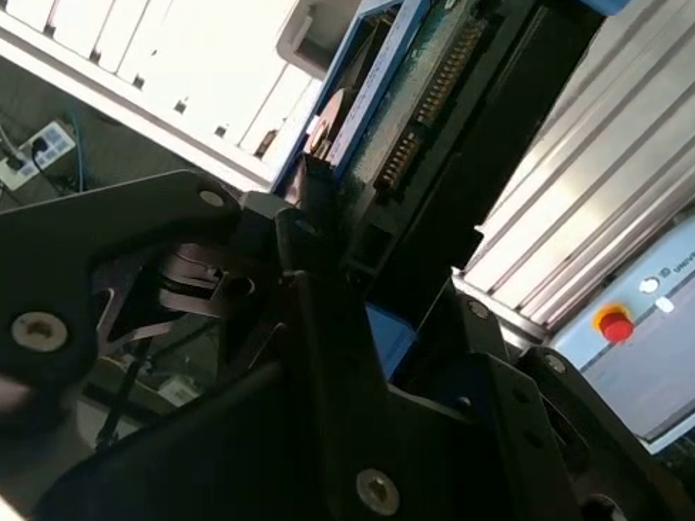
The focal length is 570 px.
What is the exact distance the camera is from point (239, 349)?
10.5cm

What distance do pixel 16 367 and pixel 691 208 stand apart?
0.604m

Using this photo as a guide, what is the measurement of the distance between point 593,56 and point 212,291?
18.32 inches

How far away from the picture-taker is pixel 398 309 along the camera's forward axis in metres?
0.122

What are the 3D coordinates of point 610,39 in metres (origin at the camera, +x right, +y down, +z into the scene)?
(0.215, -0.182, 0.465)

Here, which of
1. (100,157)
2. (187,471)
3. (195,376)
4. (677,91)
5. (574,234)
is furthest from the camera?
(195,376)

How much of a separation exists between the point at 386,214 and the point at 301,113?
40.2cm

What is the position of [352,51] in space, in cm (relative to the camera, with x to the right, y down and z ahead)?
(0.2, -8.1, 21.8)

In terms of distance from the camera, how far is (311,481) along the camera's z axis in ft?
0.216

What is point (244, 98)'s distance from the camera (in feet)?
1.603

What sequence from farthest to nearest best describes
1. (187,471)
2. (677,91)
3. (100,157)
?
(100,157) → (677,91) → (187,471)

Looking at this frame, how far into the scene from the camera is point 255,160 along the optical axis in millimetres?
518

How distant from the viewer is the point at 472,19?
0.112 meters

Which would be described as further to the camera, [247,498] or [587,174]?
[587,174]

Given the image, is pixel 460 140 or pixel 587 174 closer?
pixel 460 140

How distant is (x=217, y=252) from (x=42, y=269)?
3.5 centimetres

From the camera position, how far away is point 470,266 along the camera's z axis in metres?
0.584

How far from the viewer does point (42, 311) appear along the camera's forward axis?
0.227ft

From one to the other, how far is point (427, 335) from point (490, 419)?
0.041m

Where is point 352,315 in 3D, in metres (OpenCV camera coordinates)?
(0.001, 0.009, 0.093)

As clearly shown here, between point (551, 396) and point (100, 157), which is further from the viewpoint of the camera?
point (100, 157)

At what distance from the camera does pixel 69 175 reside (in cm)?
140.2

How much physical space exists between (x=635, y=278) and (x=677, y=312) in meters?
0.069
